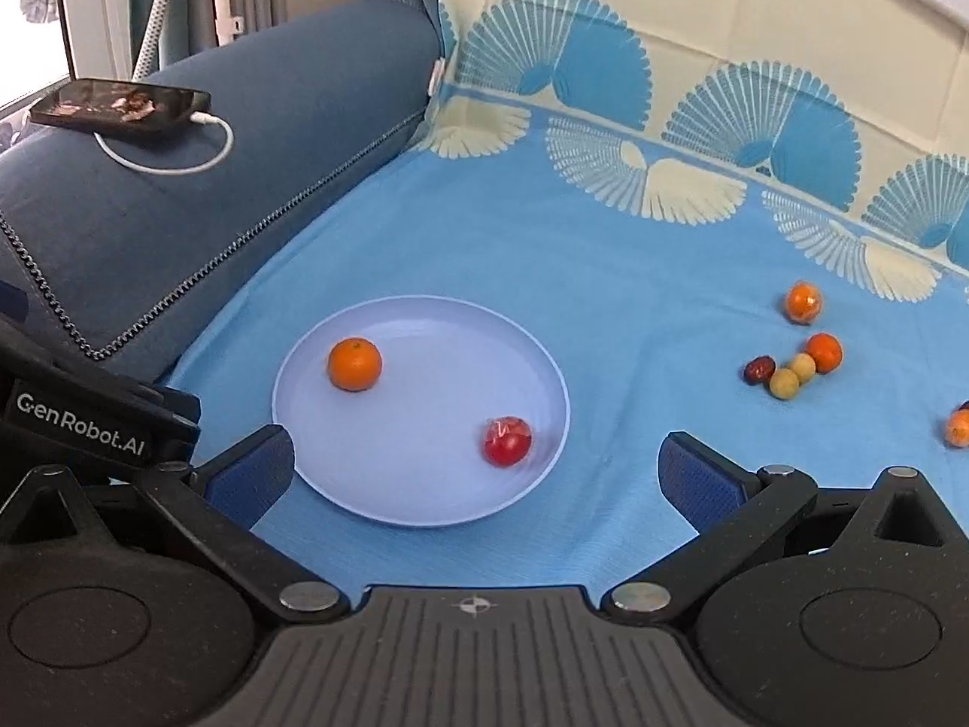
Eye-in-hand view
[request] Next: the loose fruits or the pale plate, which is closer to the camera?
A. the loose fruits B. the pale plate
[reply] B.
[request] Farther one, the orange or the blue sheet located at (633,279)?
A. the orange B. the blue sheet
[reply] B.
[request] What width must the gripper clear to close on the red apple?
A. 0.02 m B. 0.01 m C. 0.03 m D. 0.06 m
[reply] C.
